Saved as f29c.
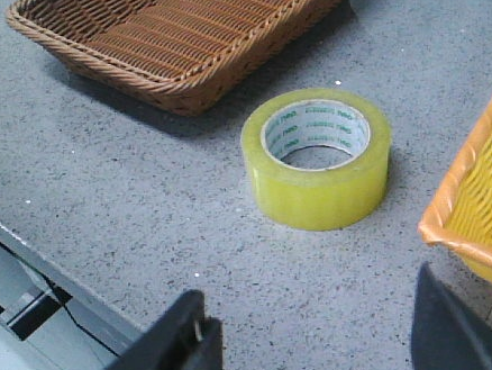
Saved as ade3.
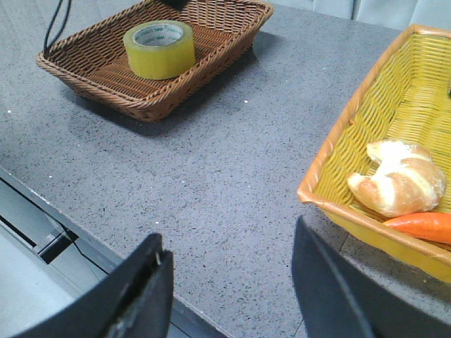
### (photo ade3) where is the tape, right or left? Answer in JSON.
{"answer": "left"}

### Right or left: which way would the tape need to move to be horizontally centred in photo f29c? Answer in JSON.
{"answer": "left"}

